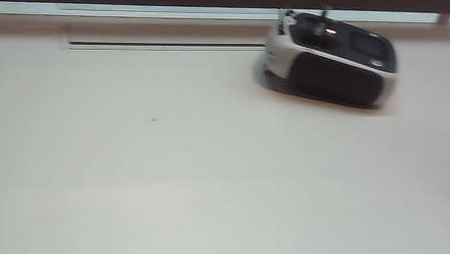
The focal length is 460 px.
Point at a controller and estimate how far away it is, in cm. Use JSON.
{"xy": [328, 57], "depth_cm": 50.6}
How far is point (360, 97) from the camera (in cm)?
51.3
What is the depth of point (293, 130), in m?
0.47
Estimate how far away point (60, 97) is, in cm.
49.4
